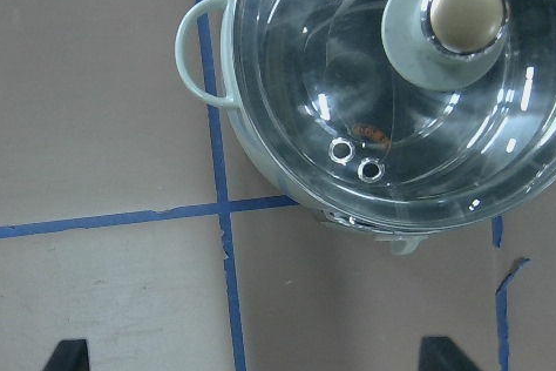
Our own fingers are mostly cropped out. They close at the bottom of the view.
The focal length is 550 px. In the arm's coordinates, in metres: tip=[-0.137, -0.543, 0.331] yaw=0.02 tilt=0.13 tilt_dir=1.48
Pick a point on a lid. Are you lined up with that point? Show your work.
Lid: pixel (408, 69)
Spot straight below the gripper: (230, 234)
Error right in the picture ≈ 0.096 m
Error up in the picture ≈ 0.108 m
Picture right, in the arm's axes = (cos(yaw), sin(yaw)) = (cos(0.02), sin(0.02)) = (1.000, 0.020)
Picture up, in the arm's axes = (-sin(yaw), cos(yaw)) = (-0.020, 1.000)
Move = error right × picture right + error up × picture up = 0.096 × (1.000, 0.020) + 0.108 × (-0.020, 1.000) = (0.094, 0.110) m
Goal = tip + move = (-0.137, -0.543) + (0.094, 0.110) = (-0.043, -0.433) m
Distance to move = √(0.094² + 0.110²) = 0.145 m
Lined up (within 0.02 m)? 0.145 ≥ 0.02, so no
